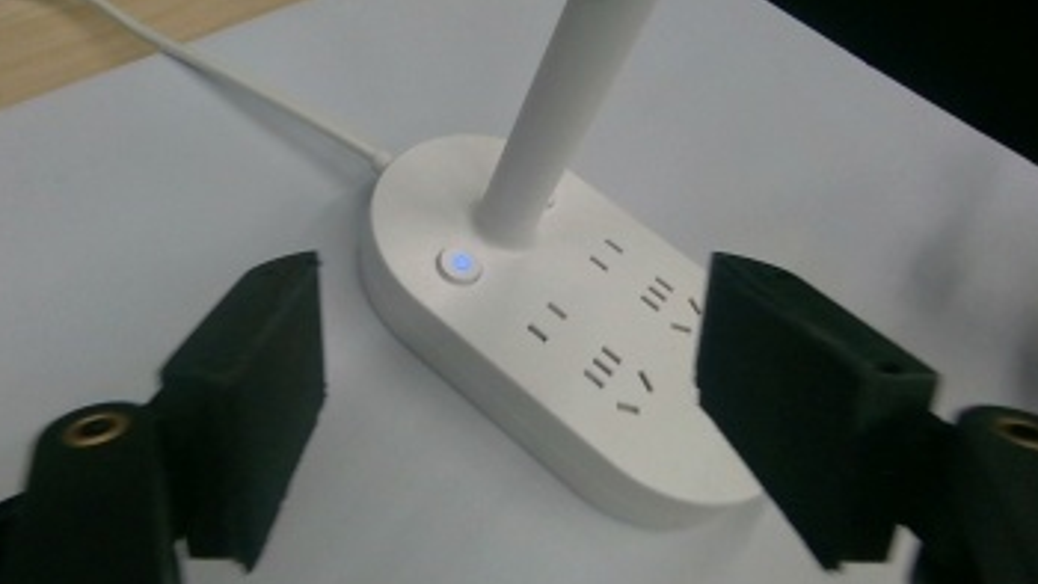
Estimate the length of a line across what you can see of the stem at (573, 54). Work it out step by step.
True size ≈ 2.1 cm
Opposite edges: (549, 41), (615, 76)
Size in the image = √((615 − 549)² + (76 − 41)²) = 75 px
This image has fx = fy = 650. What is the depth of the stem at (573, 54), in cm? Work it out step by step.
Distance from the camera = focal length × true size / size in the image = 650 × 2.1 / 75 = 18.2 cm
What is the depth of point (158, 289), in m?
0.229
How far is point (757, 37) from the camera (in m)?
0.452
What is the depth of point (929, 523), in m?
0.065
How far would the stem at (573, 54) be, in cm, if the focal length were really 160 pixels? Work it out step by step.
Distance from the camera = focal length × true size / size in the image = 160 × 2.1 / 75 = 4.5 cm
